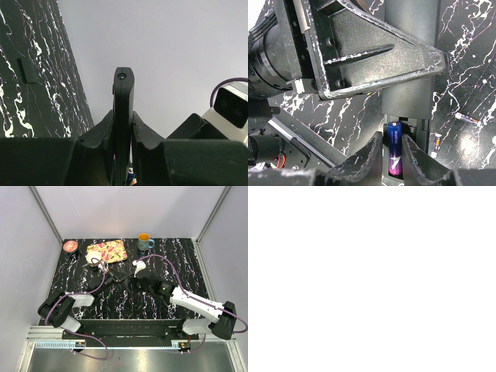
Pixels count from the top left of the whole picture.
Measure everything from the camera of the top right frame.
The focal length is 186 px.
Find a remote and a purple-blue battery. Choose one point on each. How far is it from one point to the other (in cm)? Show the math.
Remote: at (408, 101), depth ≈ 13.2 cm
Purple-blue battery: at (394, 147), depth ≈ 13.8 cm
Offset across the image ≈ 3.5 cm
Depth offset = 13.8 − 13.2 = 0.6 cm
Straight-line distance = √(offset across the image² + depth offset²) = √(3.5² + 0.6²) = 3.6 cm
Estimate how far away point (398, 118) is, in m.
0.141
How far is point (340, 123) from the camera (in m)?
0.401
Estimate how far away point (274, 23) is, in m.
0.145
